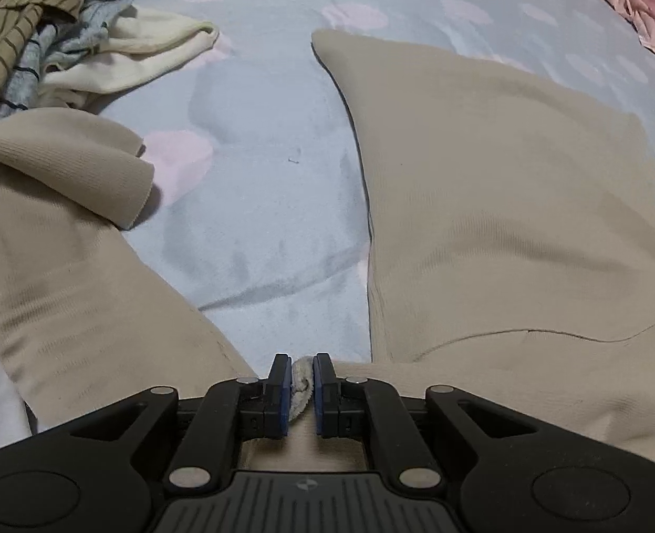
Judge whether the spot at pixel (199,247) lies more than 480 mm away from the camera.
No
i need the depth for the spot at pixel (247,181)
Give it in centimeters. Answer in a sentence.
The spot at pixel (247,181) lies at roughly 23.7 cm from the camera.
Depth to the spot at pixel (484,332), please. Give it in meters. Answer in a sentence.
The camera is separated from the spot at pixel (484,332) by 0.193 m.
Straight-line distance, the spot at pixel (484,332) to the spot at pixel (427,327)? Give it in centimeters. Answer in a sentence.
The spot at pixel (484,332) and the spot at pixel (427,327) are 3.3 cm apart.
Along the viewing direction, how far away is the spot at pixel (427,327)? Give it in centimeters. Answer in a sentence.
In this image, the depth of the spot at pixel (427,327) is roughly 18.9 cm.
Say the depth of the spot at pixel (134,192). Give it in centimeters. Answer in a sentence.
The spot at pixel (134,192) has a depth from the camera of 20.1 cm.
